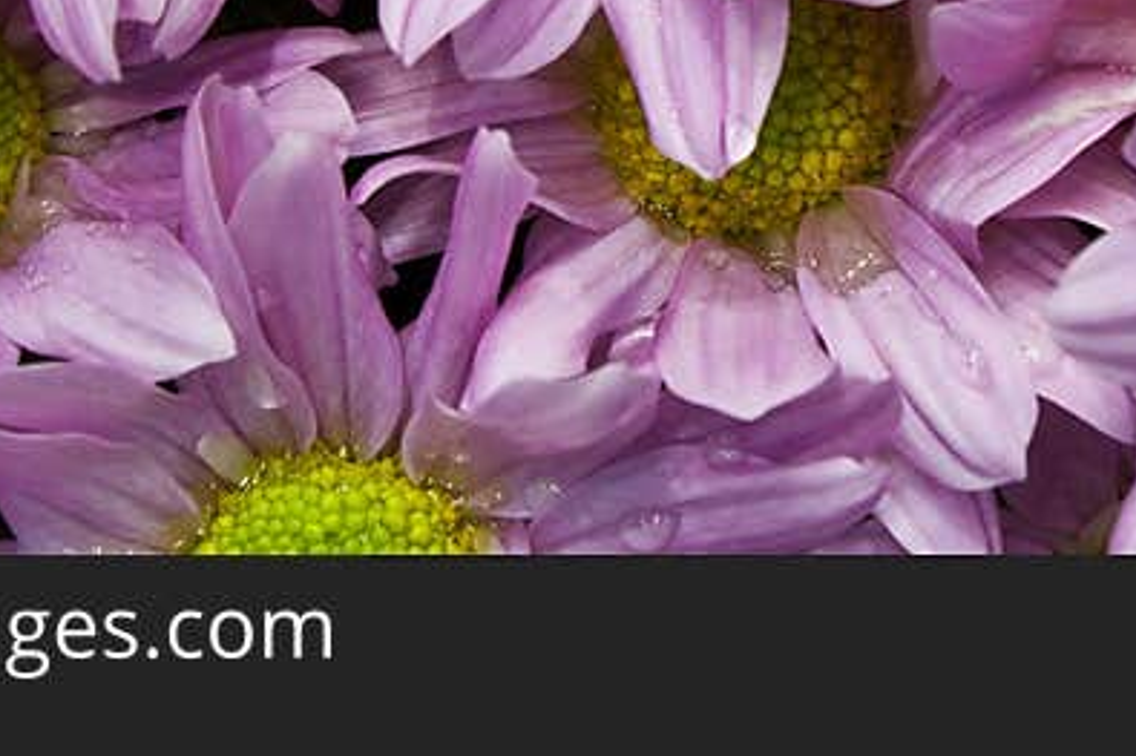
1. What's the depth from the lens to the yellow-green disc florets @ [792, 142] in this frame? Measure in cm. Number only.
28.2
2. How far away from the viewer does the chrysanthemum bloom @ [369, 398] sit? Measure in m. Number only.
0.280
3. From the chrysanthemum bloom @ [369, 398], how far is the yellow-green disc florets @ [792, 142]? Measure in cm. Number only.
2.7
